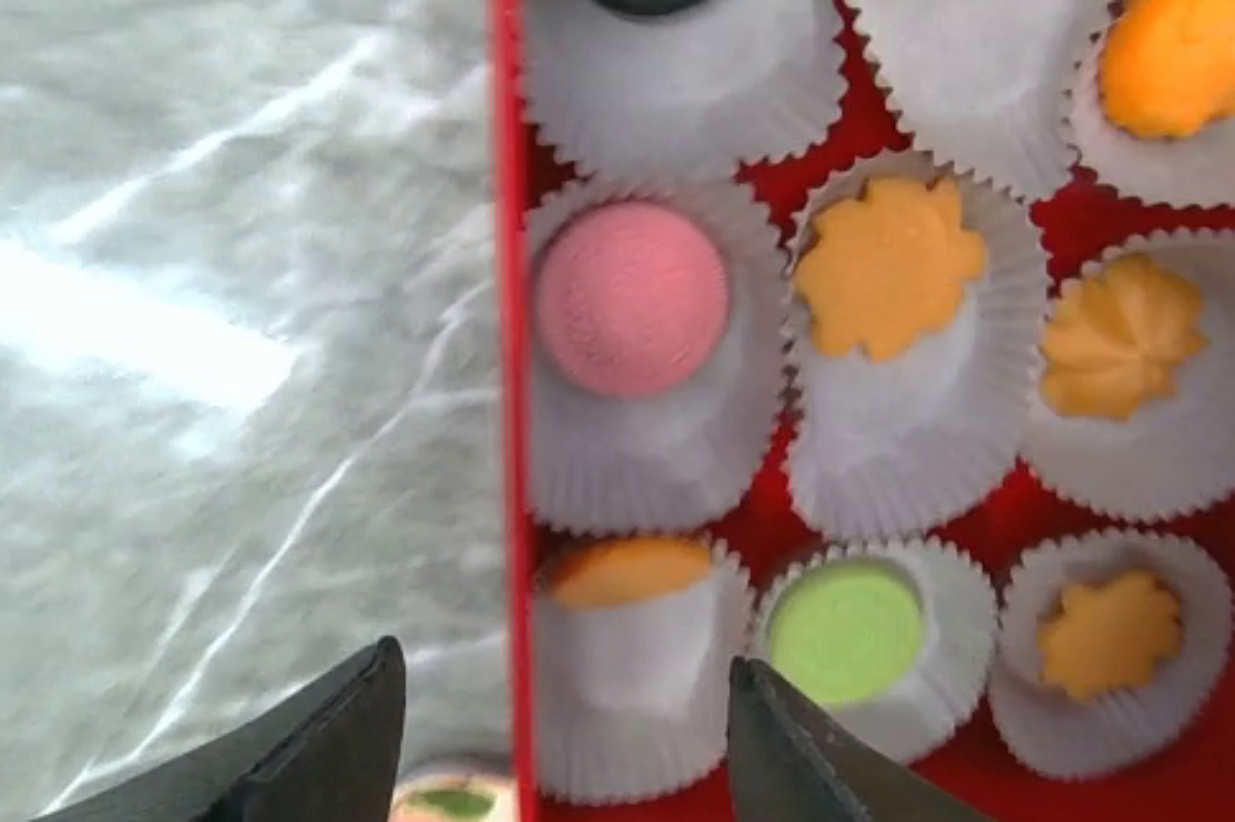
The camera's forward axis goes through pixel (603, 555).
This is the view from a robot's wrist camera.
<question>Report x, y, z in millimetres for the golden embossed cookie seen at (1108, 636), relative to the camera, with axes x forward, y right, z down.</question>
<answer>(280, 142, 23)</answer>
